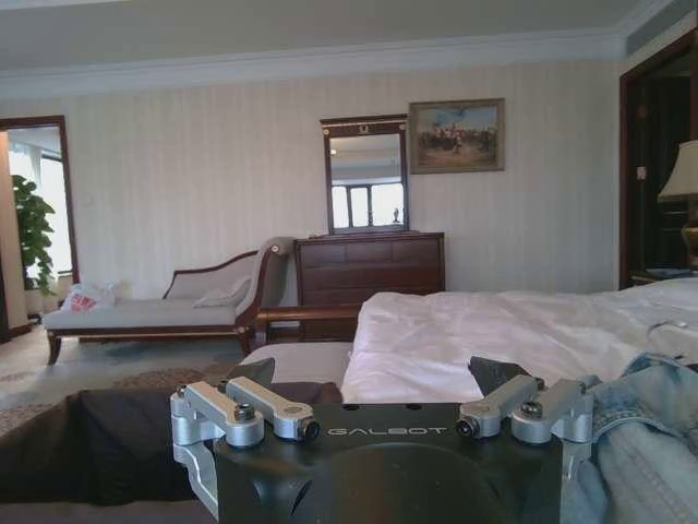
<question>Between the spot at pixel x=26, y=229 and the spot at pixel x=180, y=71, what's closest to the camera?</question>
<answer>the spot at pixel x=180, y=71</answer>
<question>Estimate how far from the lens the spot at pixel x=285, y=231 is. [centimetres] No need to be exact.</question>
<answer>380 cm</answer>
<question>Camera-to-spot at pixel x=156, y=209 range, in centimetres? No need to be exact.</question>
<answer>385 cm</answer>
<question>Guess how far the spot at pixel x=125, y=437 is from the lens. [centimetres] No need to be exact.</question>
<answer>68 cm</answer>
<question>How far from the spot at pixel x=156, y=209 is the spot at pixel x=285, y=231, in centimetres? No need to be exact.</question>
<answer>119 cm</answer>
